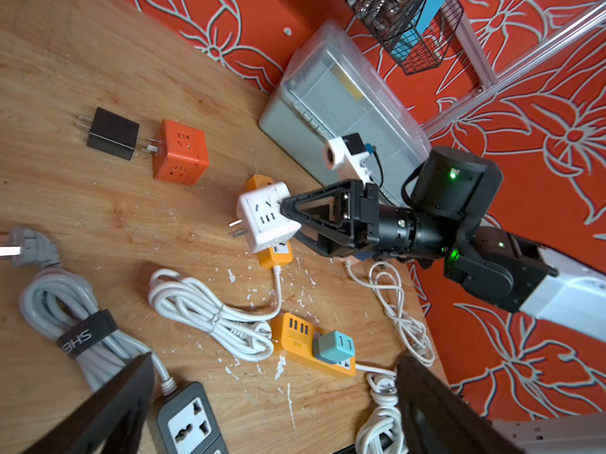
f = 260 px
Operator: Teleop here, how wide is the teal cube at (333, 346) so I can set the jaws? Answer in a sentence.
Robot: For the teal cube at (333, 346), the width is 5.9 cm.
